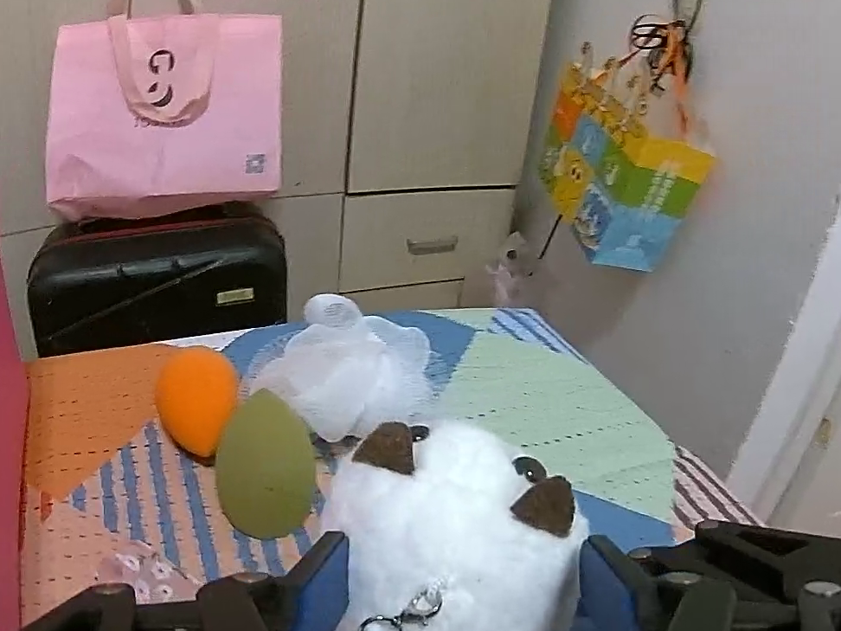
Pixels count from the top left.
[request] Suppose the white plush toy gets packed so it sits right over the orange sponge located at (x=196, y=399). In the photo, does the white plush toy move left or right?
[reply] Left
[request] Turn the picture a full 360 degrees. Is the green sponge located at (x=266, y=473) now to the left or right of the white plush toy?
[reply] Left
[request] Measuring in pixels up from the bottom edge of the photo, is the orange sponge located at (x=196, y=399) at a lesser height than the pink tote?
[reply] Yes
[request] If this were one lens of a stereo pair, which would show the smaller disparity between left and right images: the green sponge located at (x=266, y=473) or the pink tote?
[reply] The pink tote
